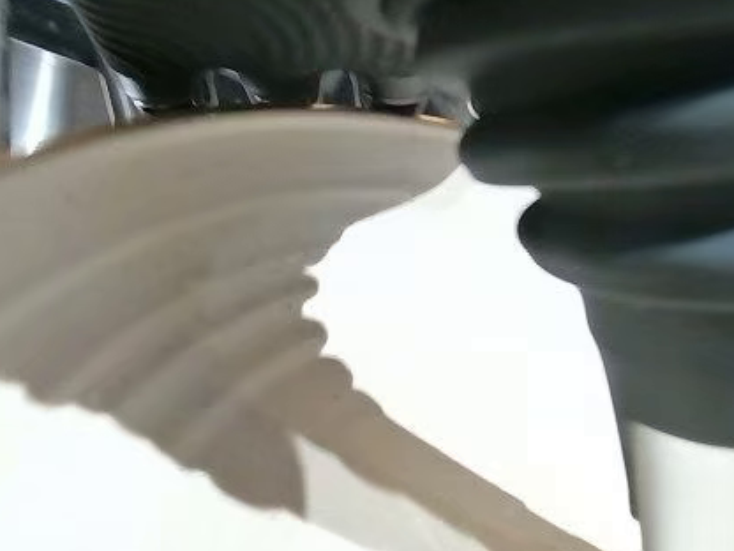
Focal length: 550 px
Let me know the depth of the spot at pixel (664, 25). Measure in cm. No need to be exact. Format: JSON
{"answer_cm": 7}

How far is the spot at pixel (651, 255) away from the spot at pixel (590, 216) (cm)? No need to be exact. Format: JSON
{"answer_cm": 1}

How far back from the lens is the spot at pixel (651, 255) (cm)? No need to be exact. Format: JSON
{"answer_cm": 8}

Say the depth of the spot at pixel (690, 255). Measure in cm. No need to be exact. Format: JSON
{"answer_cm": 8}

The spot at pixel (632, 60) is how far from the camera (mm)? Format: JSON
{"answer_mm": 75}

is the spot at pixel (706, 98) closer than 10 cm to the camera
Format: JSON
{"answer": true}

